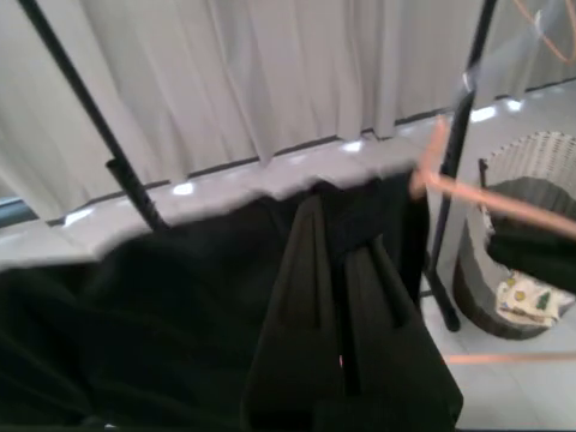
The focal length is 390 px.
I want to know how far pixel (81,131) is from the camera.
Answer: 1.51 m
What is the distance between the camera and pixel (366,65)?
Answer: 1.54 m
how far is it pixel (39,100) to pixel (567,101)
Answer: 2.24 m
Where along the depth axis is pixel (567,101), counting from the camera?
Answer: 1.80 m
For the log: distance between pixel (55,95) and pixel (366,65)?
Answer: 1.16 m
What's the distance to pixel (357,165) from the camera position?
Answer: 1.70 m
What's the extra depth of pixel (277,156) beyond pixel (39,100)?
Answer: 0.40 m
